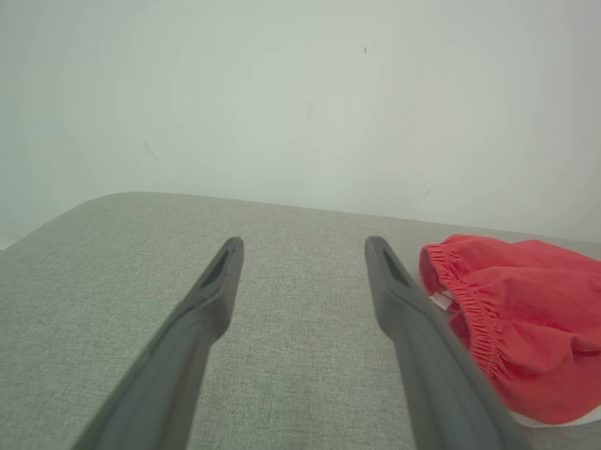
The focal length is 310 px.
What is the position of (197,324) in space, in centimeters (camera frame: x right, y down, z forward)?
(-2.5, 2.5, 7.4)

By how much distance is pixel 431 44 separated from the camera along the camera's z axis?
54.3 cm

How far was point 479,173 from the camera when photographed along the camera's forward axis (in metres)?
0.634

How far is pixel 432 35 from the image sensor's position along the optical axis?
0.538 metres

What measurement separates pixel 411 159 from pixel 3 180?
905 millimetres

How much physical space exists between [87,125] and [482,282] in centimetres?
73.4

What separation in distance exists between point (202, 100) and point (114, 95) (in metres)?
0.174

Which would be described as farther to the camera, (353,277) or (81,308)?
(353,277)

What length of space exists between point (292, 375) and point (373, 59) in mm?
550

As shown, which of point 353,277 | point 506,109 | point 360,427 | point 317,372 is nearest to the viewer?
point 360,427

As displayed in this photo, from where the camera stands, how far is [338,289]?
29.7 centimetres

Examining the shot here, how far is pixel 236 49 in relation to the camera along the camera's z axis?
55.5cm

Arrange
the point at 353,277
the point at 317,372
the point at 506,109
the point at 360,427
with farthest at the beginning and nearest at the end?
the point at 506,109 → the point at 353,277 → the point at 317,372 → the point at 360,427

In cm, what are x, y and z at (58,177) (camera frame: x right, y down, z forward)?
(-53.4, -10.5, 65.9)

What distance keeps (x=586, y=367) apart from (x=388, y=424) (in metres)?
0.154

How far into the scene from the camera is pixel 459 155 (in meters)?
0.619

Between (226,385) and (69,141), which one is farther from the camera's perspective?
(69,141)

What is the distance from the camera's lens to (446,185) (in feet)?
2.122

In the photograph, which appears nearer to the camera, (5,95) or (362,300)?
(362,300)

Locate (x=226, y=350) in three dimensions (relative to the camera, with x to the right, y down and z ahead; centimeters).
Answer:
(-5.6, 9.7, 22.8)

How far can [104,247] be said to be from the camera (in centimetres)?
33.6

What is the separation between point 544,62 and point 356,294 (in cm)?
59.4

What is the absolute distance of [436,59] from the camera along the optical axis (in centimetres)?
55.2
